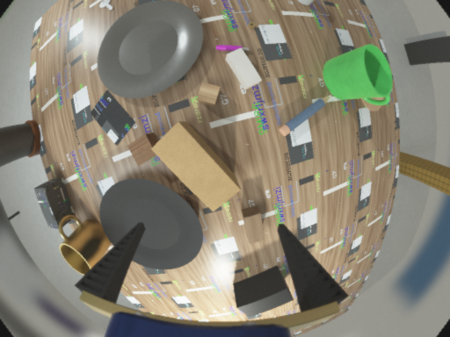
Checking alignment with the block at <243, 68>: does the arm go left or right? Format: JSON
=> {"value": "right"}
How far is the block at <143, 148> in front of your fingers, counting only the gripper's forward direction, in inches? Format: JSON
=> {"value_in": 5.2}
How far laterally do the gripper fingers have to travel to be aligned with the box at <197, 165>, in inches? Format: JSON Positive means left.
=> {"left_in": 0.9}
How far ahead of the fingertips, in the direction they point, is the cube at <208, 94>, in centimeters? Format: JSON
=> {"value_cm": 15.6}
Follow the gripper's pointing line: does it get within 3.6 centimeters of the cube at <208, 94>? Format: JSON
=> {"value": false}
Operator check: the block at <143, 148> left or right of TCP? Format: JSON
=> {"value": "left"}
